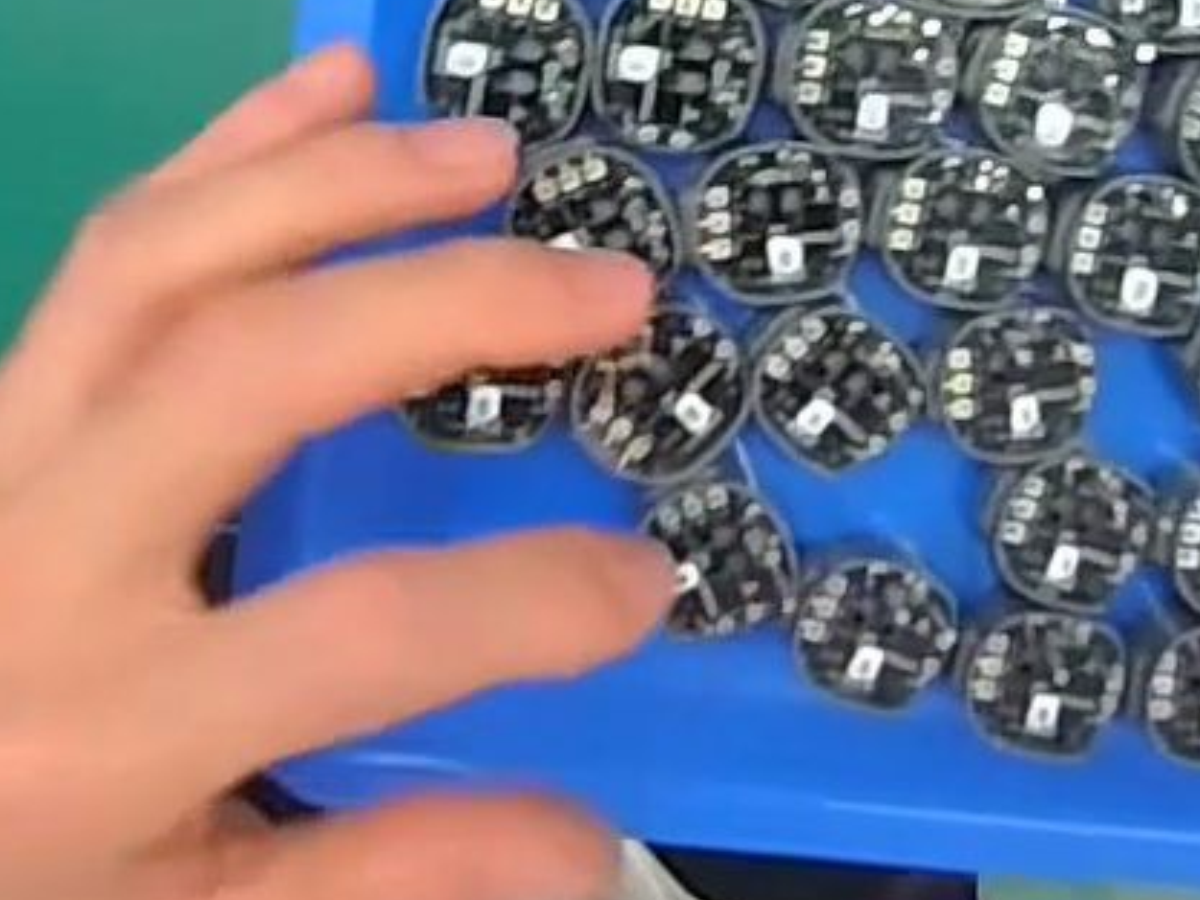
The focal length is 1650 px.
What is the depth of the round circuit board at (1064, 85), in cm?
25.6
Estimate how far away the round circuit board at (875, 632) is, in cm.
26.5
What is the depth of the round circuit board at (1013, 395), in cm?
26.1
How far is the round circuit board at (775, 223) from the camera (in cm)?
25.4
